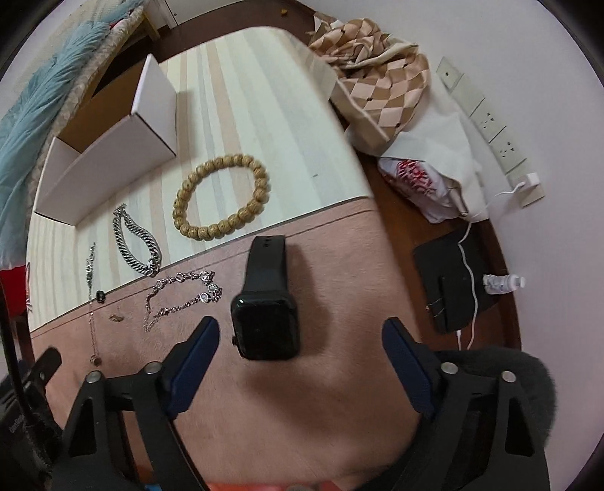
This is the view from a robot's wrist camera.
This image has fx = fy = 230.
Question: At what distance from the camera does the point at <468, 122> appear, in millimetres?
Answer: 423mm.

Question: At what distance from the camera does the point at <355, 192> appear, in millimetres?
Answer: 164mm.

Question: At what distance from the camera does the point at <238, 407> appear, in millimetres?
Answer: 144mm.

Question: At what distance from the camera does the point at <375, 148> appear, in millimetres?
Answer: 531mm.

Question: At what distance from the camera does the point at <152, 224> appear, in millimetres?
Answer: 174mm.

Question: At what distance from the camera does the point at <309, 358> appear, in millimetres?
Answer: 148mm.

